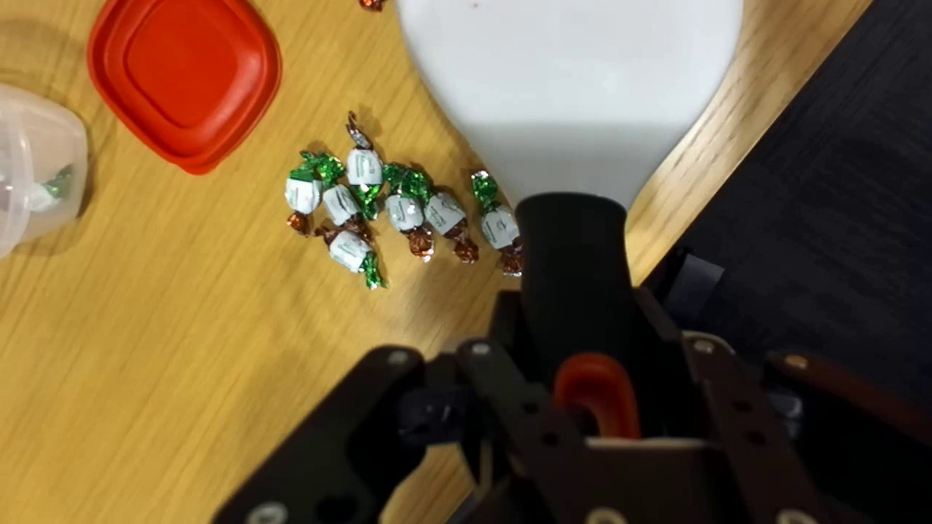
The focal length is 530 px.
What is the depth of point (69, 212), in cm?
35.9
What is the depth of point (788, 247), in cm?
99.9
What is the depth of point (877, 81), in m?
0.92
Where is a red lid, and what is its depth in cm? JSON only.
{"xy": [186, 66], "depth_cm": 33.4}
